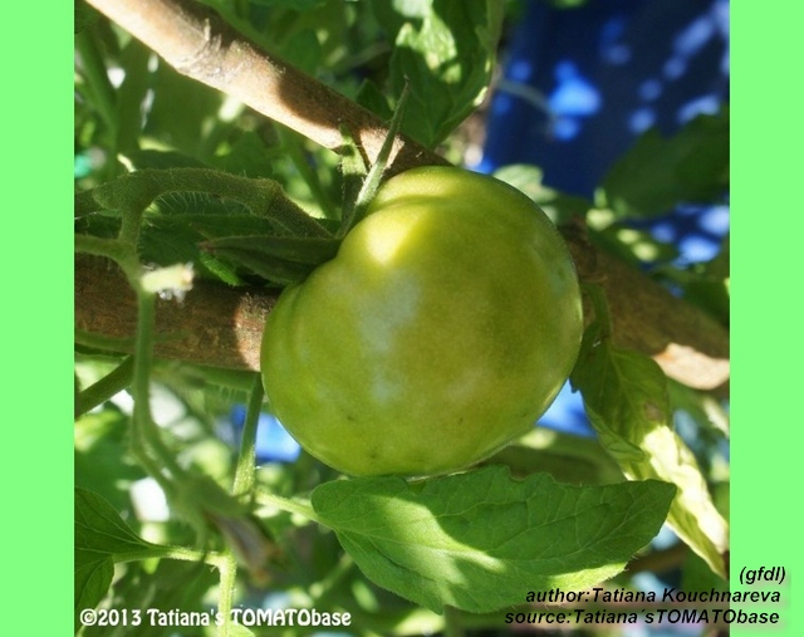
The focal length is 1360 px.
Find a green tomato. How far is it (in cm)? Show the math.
Pixel: (427, 331)
Endpoints: (299, 441), (548, 220)
Span in the image = √((548 - 299)² + (441 - 220)²) = 333 px
Actual span ≈ 7.1 cm
Distance from the camera = focal length · actual span / span in the image = 1360 · 7.1 / 333 = 29.0 cm
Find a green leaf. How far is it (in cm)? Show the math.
Pixel: (488, 533)
Endpoints: (319, 520), (658, 528)
Span in the image = √((658 - 319)² + (528 - 520)²) = 339 px
Actual span ≈ 7.6 cm
Distance from the camera = focal length · actual span / span in the image = 1360 · 7.6 / 339 = 30.5 cm
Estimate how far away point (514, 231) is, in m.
0.296
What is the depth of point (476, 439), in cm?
29.7
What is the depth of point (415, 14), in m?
0.421
